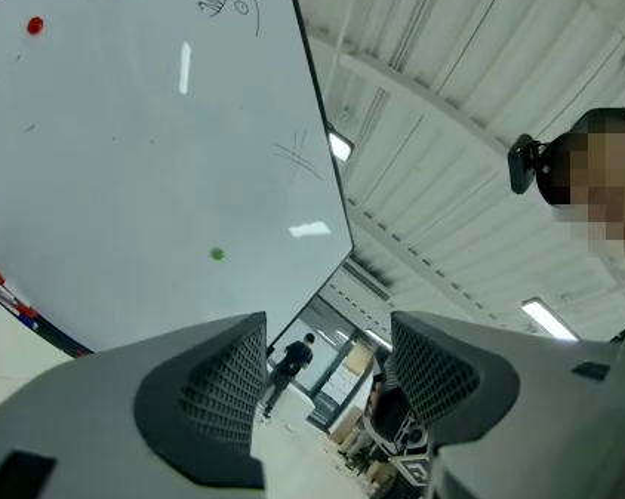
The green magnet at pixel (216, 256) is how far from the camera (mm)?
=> I'd estimate 567 millimetres.
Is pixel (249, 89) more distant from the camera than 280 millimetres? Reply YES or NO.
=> YES
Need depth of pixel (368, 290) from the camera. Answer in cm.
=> Its depth is about 377.4 centimetres.
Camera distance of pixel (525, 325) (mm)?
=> It's 2289 millimetres away.
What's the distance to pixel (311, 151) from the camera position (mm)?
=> The depth is 654 millimetres.
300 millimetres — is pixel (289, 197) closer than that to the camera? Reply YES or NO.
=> NO
